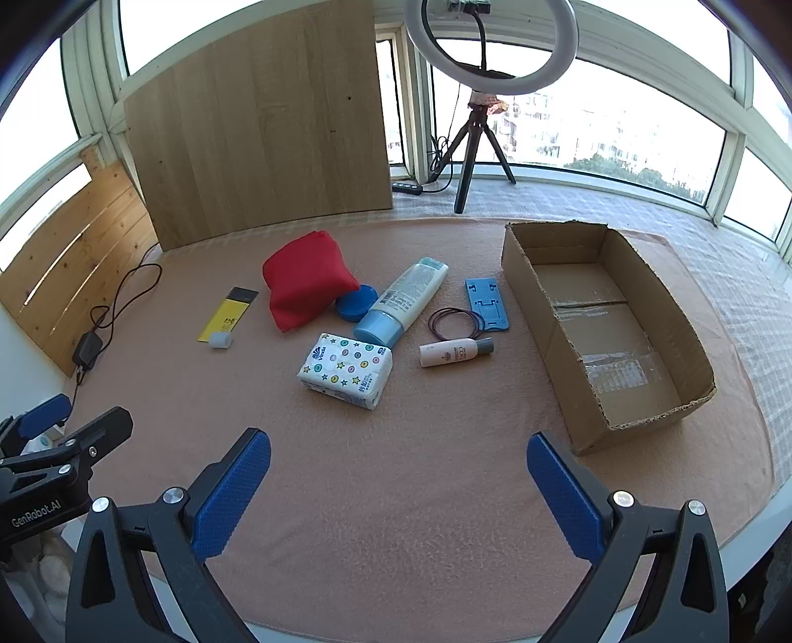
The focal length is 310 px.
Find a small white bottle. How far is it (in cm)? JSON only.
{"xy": [453, 352], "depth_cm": 28.0}
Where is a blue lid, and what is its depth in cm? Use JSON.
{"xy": [357, 303], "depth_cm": 33.6}
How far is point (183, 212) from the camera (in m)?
0.48
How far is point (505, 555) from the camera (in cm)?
18.0
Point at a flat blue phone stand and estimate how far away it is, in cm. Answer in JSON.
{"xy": [487, 303], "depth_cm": 32.7}
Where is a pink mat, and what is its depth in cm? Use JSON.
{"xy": [396, 494], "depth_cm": 22.1}
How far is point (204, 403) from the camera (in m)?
0.29
